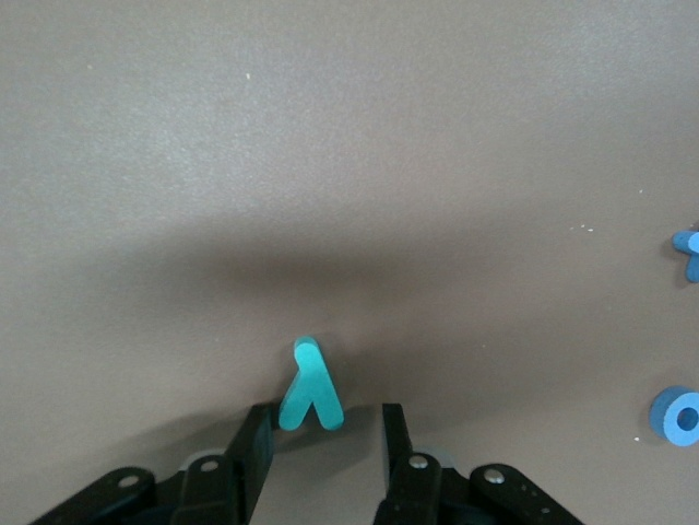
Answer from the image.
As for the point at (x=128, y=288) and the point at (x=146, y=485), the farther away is the point at (x=128, y=288).
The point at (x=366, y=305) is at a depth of 0.16 m.
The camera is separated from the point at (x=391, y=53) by 0.15 m.
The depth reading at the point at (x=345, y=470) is 0.16 m.
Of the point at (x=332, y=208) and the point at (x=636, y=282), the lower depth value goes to the point at (x=332, y=208).
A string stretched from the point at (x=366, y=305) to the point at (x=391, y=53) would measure 0.09 m.
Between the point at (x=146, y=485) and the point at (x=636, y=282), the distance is 0.19 m.
